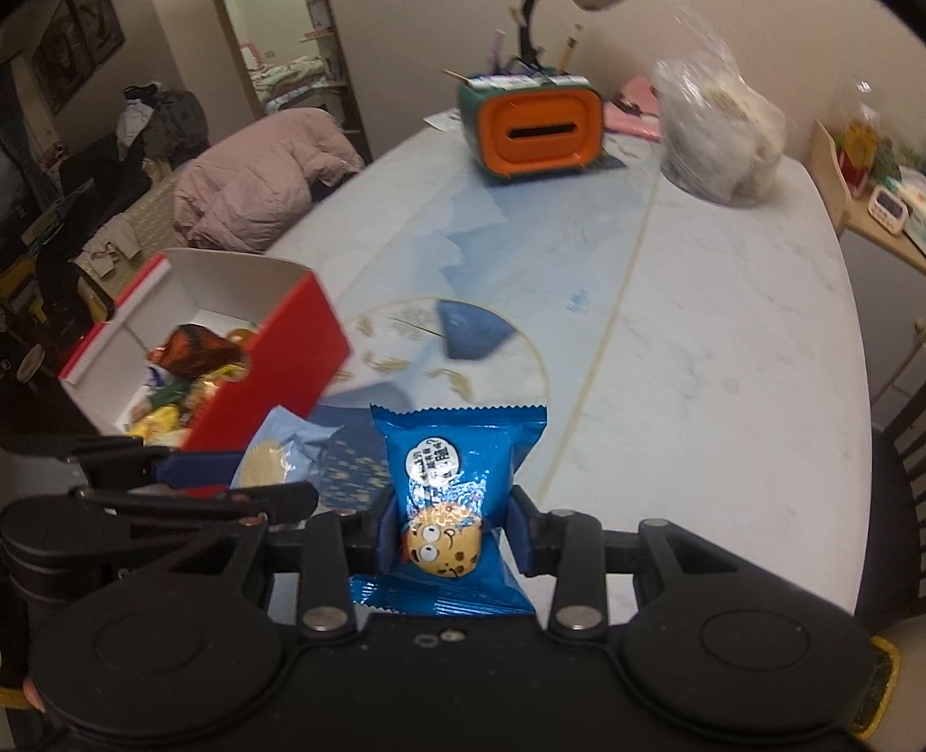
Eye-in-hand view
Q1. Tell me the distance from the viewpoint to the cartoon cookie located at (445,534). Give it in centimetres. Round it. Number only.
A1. 12

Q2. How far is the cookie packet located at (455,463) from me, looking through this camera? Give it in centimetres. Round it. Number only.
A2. 14

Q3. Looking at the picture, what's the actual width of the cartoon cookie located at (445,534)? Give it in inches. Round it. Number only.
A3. 1

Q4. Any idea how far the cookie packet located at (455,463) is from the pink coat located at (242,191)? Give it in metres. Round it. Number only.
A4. 1.06

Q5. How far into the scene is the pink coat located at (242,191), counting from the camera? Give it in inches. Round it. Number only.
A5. 35

